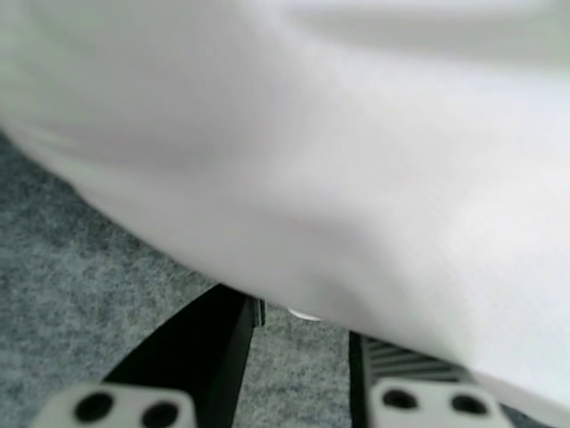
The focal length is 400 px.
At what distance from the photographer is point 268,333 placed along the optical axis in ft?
0.410

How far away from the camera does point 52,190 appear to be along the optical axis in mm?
108

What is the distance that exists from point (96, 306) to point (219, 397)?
0.046 metres

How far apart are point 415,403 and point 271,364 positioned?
0.047 m

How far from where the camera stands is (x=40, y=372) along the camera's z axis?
128mm

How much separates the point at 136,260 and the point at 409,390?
0.261 feet

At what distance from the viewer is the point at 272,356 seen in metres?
0.126

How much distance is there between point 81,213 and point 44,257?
0.018 meters

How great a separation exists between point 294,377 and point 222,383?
2.9cm

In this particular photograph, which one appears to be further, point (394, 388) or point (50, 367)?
point (50, 367)

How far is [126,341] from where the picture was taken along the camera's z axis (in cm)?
12.6

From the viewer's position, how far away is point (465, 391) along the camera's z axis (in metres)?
0.096

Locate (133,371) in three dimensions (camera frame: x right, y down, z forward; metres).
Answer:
(-0.036, 0.040, 0.102)

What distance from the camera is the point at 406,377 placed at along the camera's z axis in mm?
103

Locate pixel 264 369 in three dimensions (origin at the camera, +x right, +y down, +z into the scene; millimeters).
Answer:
(-4, 50, 127)

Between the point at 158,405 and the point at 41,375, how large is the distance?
0.063 metres

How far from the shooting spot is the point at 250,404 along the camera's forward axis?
5.19 inches

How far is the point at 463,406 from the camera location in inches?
3.71

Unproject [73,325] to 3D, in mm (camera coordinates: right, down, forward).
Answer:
(-62, 34, 123)

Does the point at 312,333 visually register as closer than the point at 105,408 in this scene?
No
